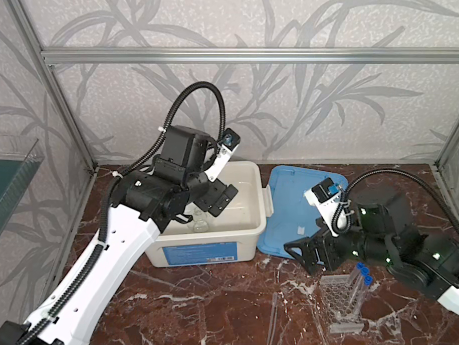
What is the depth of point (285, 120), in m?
1.161
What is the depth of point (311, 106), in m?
1.122
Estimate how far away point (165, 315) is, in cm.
90.9
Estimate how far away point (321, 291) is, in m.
0.945
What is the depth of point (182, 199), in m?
0.534
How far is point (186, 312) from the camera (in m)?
0.915
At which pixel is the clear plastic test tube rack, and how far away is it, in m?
(345, 311), 0.894 m
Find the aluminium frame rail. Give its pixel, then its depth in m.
(49, 56), 0.955 m
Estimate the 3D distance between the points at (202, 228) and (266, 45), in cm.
52.1
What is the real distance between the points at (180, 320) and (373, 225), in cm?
57.0
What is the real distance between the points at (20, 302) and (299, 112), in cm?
91.8
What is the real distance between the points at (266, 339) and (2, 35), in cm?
93.0
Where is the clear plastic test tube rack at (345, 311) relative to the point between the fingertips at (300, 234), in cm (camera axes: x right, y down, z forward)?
13.3, 20.5, 18.1
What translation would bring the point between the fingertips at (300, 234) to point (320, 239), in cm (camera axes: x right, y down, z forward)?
1.8, -0.3, -10.5
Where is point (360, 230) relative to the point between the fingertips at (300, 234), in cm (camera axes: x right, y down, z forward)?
8.1, -1.9, -11.5
